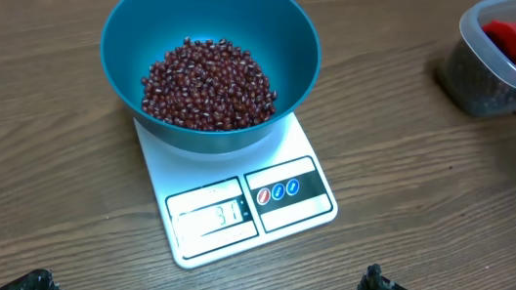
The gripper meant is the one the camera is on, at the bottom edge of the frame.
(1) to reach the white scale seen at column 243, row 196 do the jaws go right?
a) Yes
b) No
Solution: a) Yes
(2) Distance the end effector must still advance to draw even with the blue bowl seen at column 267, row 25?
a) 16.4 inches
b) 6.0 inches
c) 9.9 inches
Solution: c) 9.9 inches
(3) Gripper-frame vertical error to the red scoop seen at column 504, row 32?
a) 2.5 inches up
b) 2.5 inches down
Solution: a) 2.5 inches up
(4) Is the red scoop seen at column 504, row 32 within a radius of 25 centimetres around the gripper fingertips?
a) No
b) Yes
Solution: a) No
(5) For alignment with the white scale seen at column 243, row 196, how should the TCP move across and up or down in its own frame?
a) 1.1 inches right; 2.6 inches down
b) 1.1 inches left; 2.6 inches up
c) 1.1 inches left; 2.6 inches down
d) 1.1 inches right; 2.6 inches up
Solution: a) 1.1 inches right; 2.6 inches down
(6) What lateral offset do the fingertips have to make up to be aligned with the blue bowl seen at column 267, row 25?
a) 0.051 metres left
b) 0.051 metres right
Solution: b) 0.051 metres right
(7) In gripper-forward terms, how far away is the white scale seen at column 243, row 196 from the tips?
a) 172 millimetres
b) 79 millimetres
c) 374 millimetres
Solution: a) 172 millimetres
